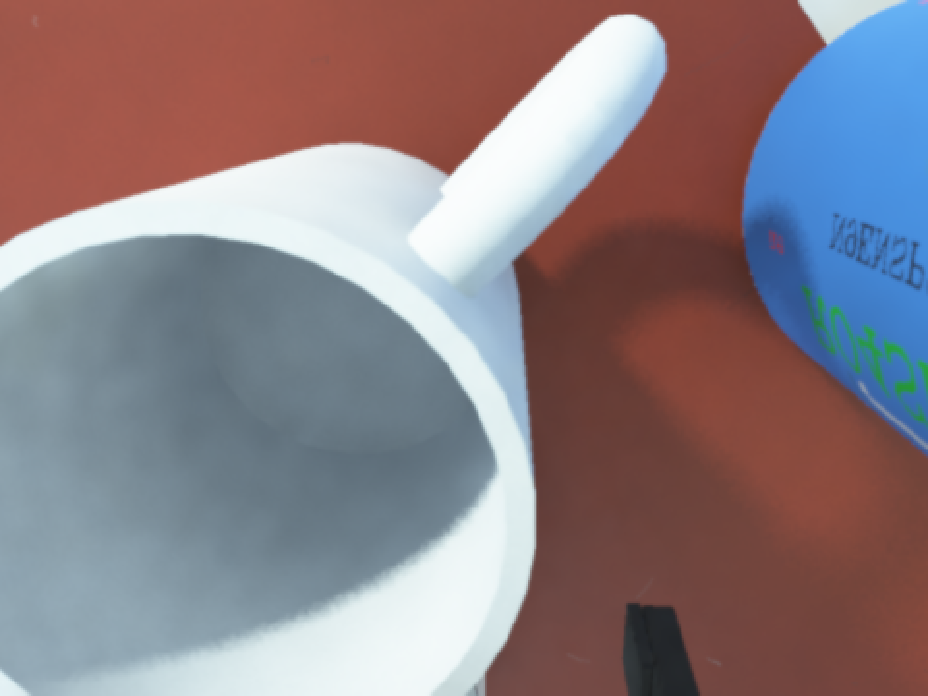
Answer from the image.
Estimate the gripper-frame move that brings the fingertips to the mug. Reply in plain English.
1.6 inches to the left, 0.9 inches up and 1.3 inches forward in the gripper frame.
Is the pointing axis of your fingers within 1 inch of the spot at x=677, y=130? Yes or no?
no
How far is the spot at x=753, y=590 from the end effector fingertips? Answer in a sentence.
The spot at x=753, y=590 is 3.2 inches away.
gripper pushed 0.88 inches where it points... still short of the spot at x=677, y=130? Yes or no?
yes
